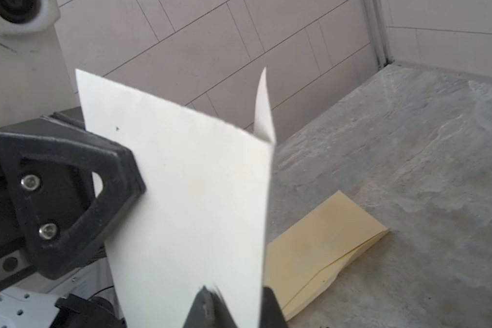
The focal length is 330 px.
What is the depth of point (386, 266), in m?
0.42
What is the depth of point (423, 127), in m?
0.58
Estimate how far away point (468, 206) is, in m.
0.43
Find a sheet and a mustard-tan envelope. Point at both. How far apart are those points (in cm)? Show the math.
Sheet: pixel (198, 191), depth ≈ 8.9 cm
Mustard-tan envelope: pixel (329, 240), depth ≈ 48.5 cm
Offset across the image ≈ 21.2 cm
Depth offset = 48.5 − 8.9 = 39.6 cm
Total distance = √(offset across the image² + depth offset²) = √(21.2² + 39.6²) = 44.9 cm
